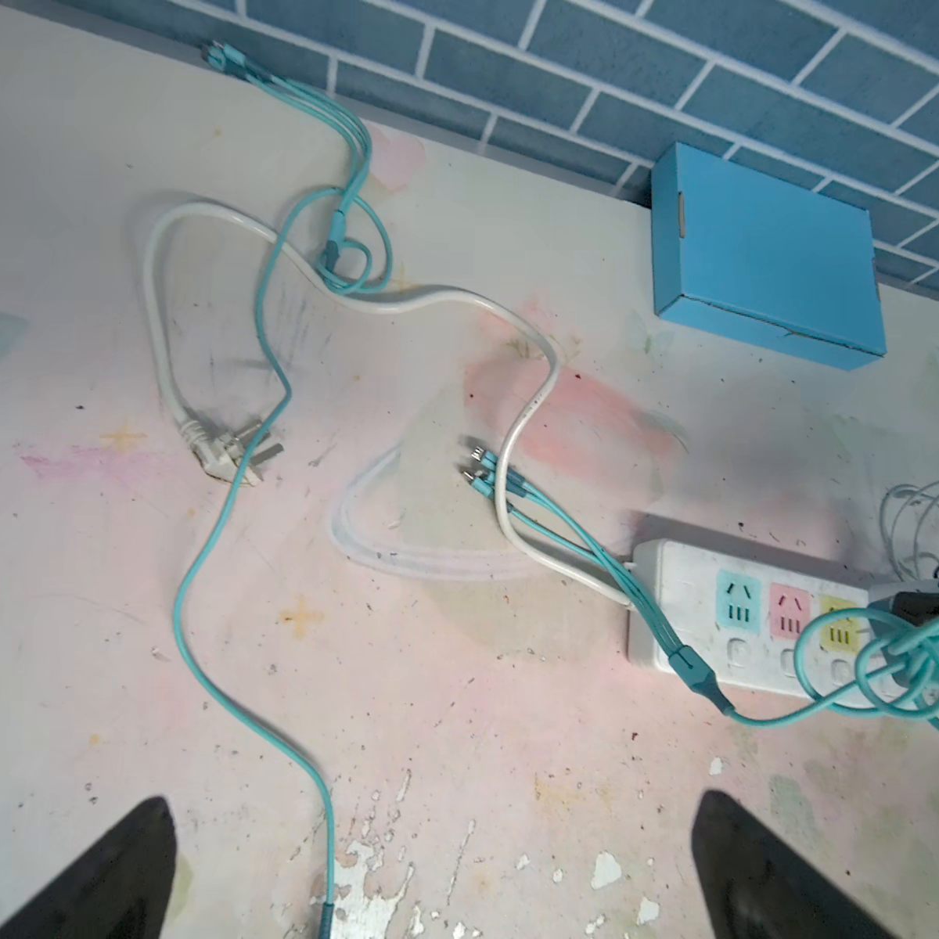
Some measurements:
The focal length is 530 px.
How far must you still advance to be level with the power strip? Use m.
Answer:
0.209
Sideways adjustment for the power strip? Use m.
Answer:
right by 0.196
